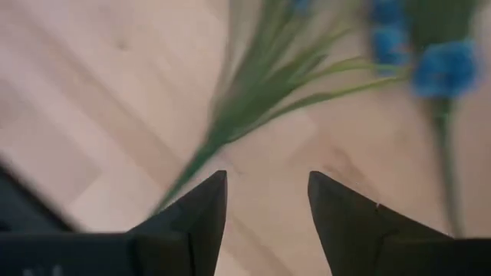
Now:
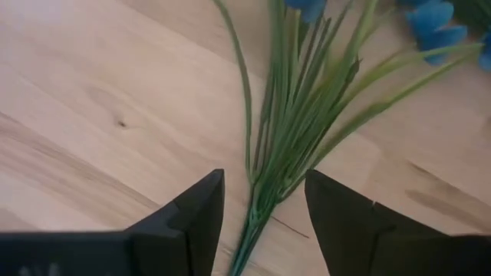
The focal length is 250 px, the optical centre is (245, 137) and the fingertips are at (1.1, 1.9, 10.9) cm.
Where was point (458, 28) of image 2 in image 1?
[404, 54]
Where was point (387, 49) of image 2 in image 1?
[350, 52]
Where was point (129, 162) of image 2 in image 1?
[121, 77]
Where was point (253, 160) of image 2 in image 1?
[217, 104]
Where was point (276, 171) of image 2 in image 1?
[231, 119]
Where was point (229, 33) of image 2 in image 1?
out of view
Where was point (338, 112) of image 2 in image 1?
[295, 89]
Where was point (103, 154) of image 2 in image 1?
[101, 65]
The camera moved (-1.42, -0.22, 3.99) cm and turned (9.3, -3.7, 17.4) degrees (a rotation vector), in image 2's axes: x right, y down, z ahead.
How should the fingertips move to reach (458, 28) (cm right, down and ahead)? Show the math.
Match in image 1: (404, 54)
Lens distortion: small
With the camera's turn undone = (404, 54) rotated by (-9.3, 3.7, -17.4) degrees = (392, 49)
Parallax in x = 392 − 458 = -66 px
Pixels from centre = 392 − 245 = 147 px
Depth = (focal length × move right − pixels from centre × move ahead) / parallax = (250 × (-1.42) − 147 × 3.99) / (-66) = (-355 − 586.53) / (-66) = -941.53 / (-66) = 14.3 cm
Right of the camera ≈ 12.4 cm
Down from the camera ≈ -6.3 cm
Offset = (right, down, depth) − fingertips = (12.4, -6.3, 14.3) − (1.1, 1.9, 10.9) = (11.3, -8.2, 3.4) cm
Between the fingers? no
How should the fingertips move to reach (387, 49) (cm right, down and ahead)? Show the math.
Match in image 1: (350, 52)
Lens distortion: small
With the camera's turn undone = (350, 52) rotated by (-9.3, 3.7, -17.4) degrees = (340, 64)
Parallax in x = 340 − 387 = -47 px
Pixels from centre = 340 − 245 = 95 px
Depth = (focal length × move right − pixels from centre × move ahead) / parallax = (250 × (-1.42) − 95 × 3.99) / (-47) = (-355 − 379.05) / (-47) = -734.05 / (-47) = 15.6 cm
Right of the camera ≈ 9.0 cm
Down from the camera ≈ -5.6 cm
Offset = (right, down, depth) − fingertips = (9.0, -5.6, 15.6) − (1.1, 1.9, 10.9) = (7.9, -7.5, 4.7) cm
Between the fingers? no
